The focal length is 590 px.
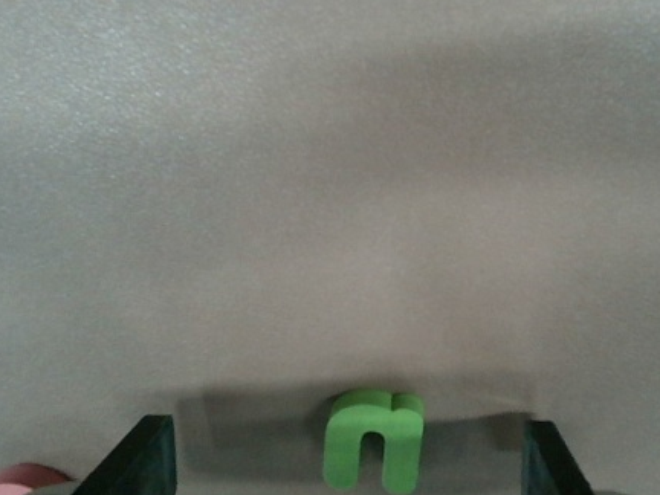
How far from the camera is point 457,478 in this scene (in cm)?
15.3

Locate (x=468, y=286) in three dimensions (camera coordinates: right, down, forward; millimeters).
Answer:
(33, 9, 138)

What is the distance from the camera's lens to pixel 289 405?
153 mm

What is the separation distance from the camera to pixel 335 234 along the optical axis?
13.9cm

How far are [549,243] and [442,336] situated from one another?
1.33 inches

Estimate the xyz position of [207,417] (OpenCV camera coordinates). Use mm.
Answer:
(-31, 44, 157)

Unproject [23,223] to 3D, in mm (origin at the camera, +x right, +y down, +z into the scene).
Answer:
(-73, -6, 148)

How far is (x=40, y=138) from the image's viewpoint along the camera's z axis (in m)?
0.142

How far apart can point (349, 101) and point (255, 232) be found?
0.123 ft

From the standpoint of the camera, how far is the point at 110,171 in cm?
14.2

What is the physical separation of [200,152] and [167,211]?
0.017 metres

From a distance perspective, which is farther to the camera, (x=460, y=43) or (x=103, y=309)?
(x=103, y=309)

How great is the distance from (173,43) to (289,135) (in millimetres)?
32

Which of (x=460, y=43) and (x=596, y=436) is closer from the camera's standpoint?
(x=460, y=43)

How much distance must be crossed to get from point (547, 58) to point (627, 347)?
0.071 metres

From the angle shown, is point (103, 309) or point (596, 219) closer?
point (596, 219)

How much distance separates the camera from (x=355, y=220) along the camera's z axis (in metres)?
0.137

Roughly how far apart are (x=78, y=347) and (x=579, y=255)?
12.5cm

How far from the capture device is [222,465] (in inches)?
6.30

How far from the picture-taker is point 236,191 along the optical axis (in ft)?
0.456

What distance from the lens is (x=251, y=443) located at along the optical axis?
0.516 ft
